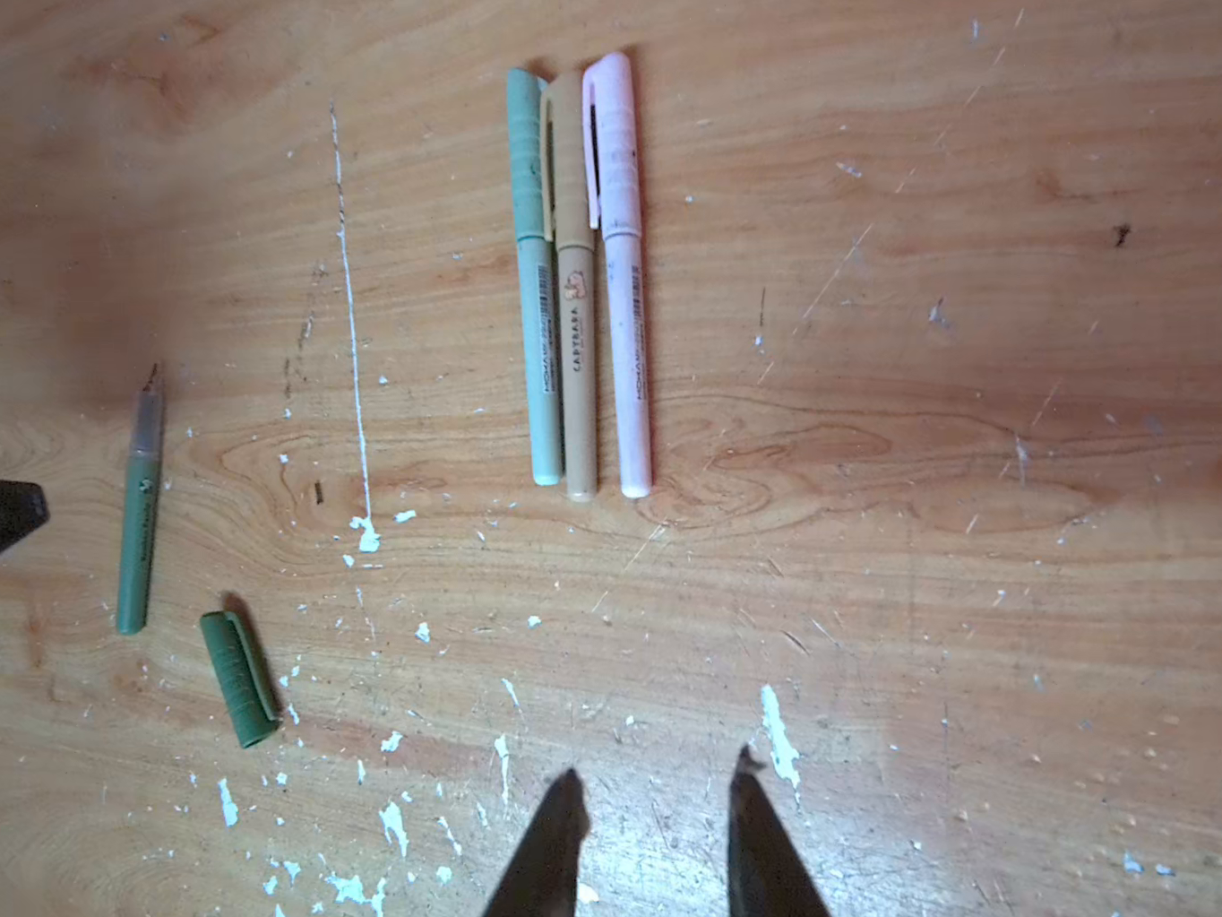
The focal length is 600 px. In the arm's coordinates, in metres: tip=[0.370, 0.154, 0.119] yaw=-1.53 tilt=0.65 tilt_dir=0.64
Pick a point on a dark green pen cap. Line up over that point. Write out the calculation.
Dark green pen cap: pixel (238, 677)
Spot straight below the gripper: (773, 653)
Offset right in the picture ~ -0.226 m
Offset up in the picture ~ -0.026 m
Picture right, in the arm's axes = (cos(yaw), sin(yaw)) = (cos(-1.53), sin(-1.53)) = (0.041, -0.999)
Picture up, in the arm's axes = (-sin(yaw), cos(yaw)) = (0.999, 0.041)
Move = offset right * picture right + offset up * picture up = -0.226 * (0.041, -0.999) + (-0.026) * (0.999, 0.041) = (-0.035, 0.225) m
Target = tip + move = (0.370, 0.154) + (-0.035, 0.225) = (0.335, 0.379) m
Distance to move = sqrt((-0.035)**2 + 0.225**2) = 0.228 m
Lined up before the move (within 0.02 m)? 0.228 >= 0.02, so no
